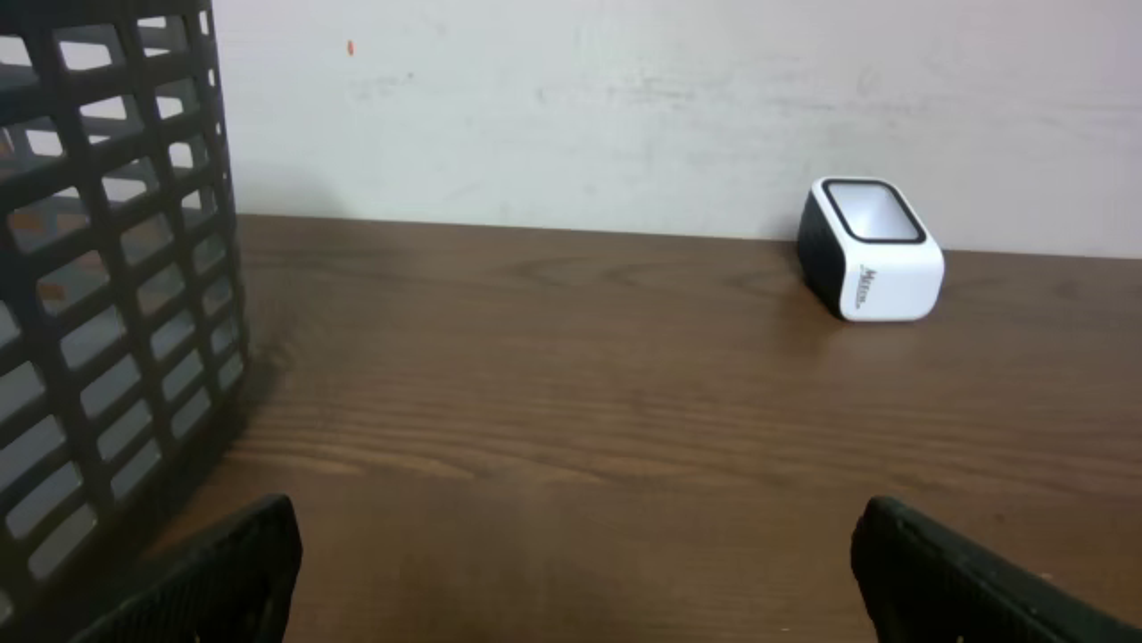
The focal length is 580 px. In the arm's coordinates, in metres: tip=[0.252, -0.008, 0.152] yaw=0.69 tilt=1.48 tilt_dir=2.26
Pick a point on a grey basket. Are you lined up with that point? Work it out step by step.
Grey basket: at (120, 279)
Spot straight below the gripper: below the image
Gap right in the image ≈ -0.170 m
Gap up in the image ≈ 0.129 m
Image right, in the arm's axes = (cos(yaw), sin(yaw)) = (cos(0.69), sin(0.69)) = (0.771, 0.637)
Image up, in the arm's axes = (-sin(yaw), cos(yaw)) = (-0.637, 0.771)
Move = gap right · image right + gap up · image up = -0.170 · (0.771, 0.637) + 0.129 · (-0.637, 0.771) = (-0.213, -0.009) m
Target = tip + move = (0.252, -0.008) + (-0.213, -0.009) = (0.039, -0.017) m
Distance to move = √((-0.213)² + (-0.009)²) = 0.213 m
Lined up (within 0.02 m)? 0.213 ≥ 0.02, so no
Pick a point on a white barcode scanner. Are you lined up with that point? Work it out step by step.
White barcode scanner: at (869, 256)
Spot straight below the gripper: below the image
Gap right in the image ≈ 0.238 m
Gap up in the image ≈ 0.352 m
Image right, in the arm's axes = (cos(yaw), sin(yaw)) = (cos(0.69), sin(0.69)) = (0.771, 0.637)
Image up, in the arm's axes = (-sin(yaw), cos(yaw)) = (-0.637, 0.771)
Move = gap right · image right + gap up · image up = 0.238 · (0.771, 0.637) + 0.352 · (-0.637, 0.771) = (-0.041, 0.423) m
Target = tip + move = (0.252, -0.008) + (-0.041, 0.423) = (0.211, 0.415) m
Distance to move = √((-0.041)² + 0.423²) = 0.425 m
Lined up (within 0.02 m)? 0.425 ≥ 0.02, so no
